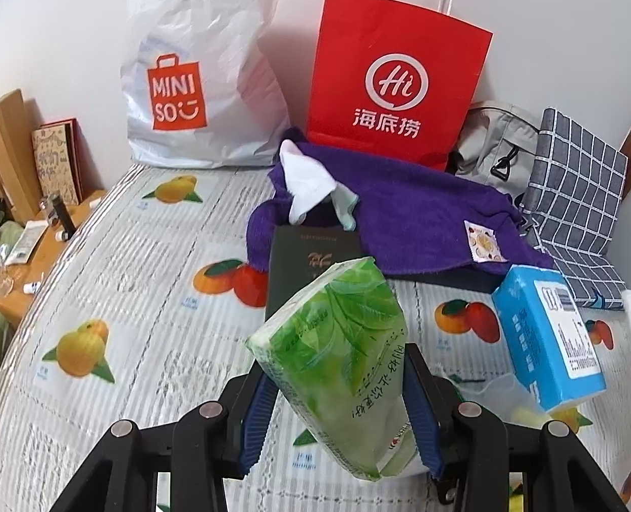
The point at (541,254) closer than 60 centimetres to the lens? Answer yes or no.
yes

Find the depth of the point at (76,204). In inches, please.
23.6 inches

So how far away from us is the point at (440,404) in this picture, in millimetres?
72 millimetres

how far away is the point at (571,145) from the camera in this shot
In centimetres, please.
33.3 centimetres

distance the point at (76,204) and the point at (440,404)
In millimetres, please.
843 millimetres

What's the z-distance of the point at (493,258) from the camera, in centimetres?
35.8 centimetres

